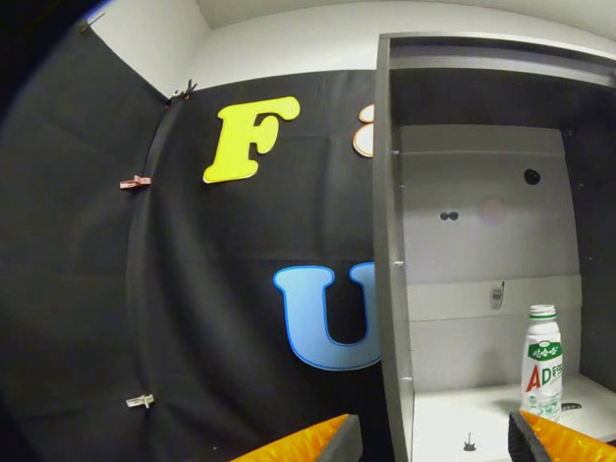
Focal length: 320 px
- Give the depth of the surface at (586, 134) relative to the camera. Roughly is fine. Tell me briefly.
- From where the picture was taken, the surface at (586, 134) is about 0.41 m away.
- Give the depth of the surface at (485, 140) relative to the camera. Roughly is fine. Tell me briefly.
- From where the picture was taken, the surface at (485, 140) is about 0.58 m away.
- Give the depth of the surface at (359, 133) relative to the camera. Roughly is fine. Tell me briefly.
- From where the picture was taken, the surface at (359, 133) is about 0.89 m away.
